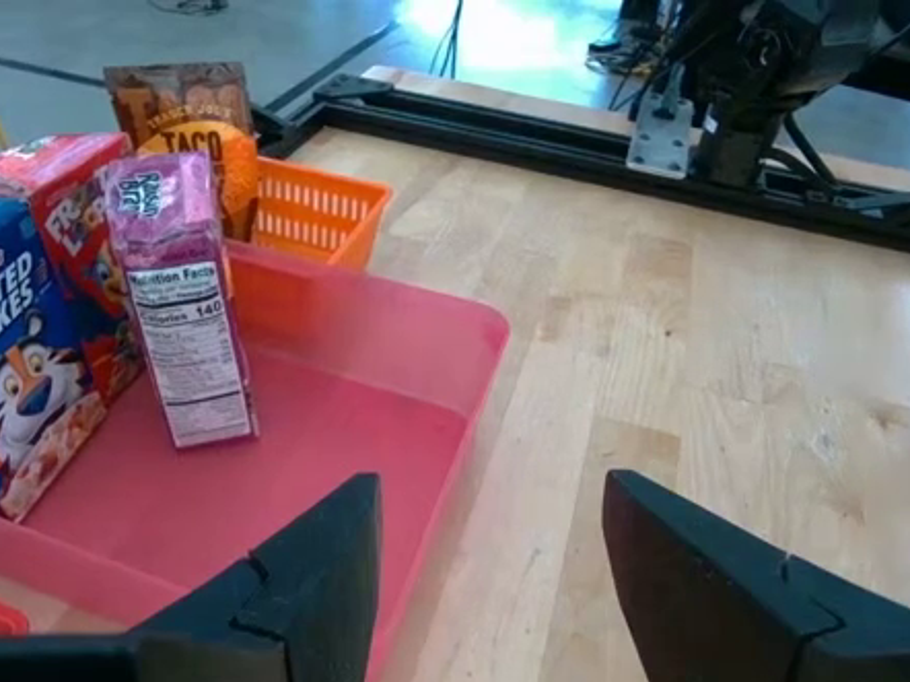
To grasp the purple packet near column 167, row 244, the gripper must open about 35 mm.
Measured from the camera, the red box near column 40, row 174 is 274 mm away.
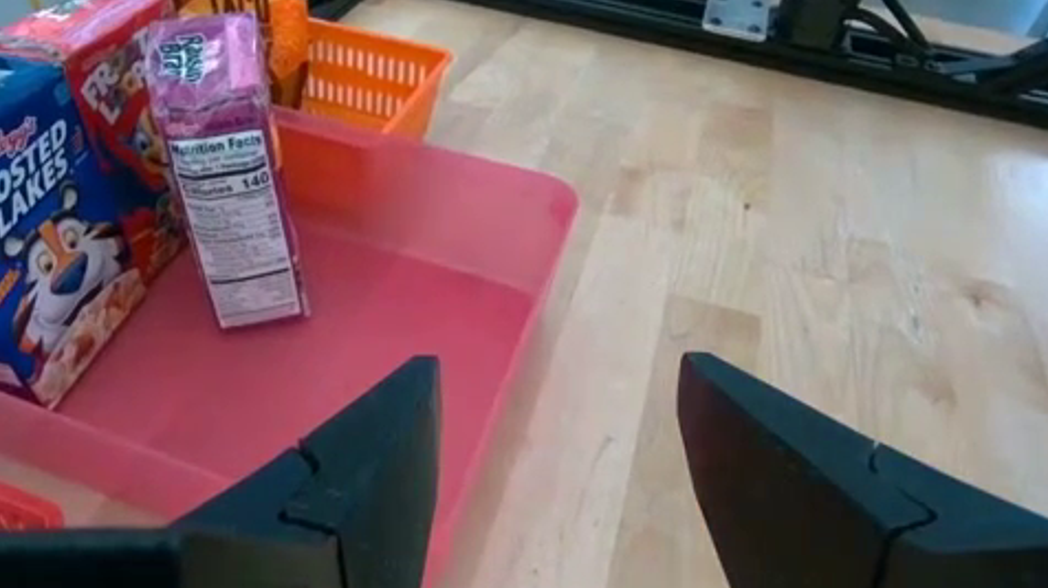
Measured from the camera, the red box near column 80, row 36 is 274 mm away.
